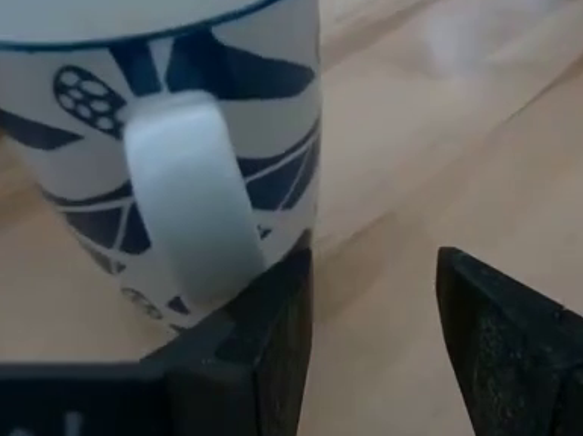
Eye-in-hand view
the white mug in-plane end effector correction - 4.8 centimeters left / 5.0 centimeters up.
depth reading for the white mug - 9.0 centimeters.
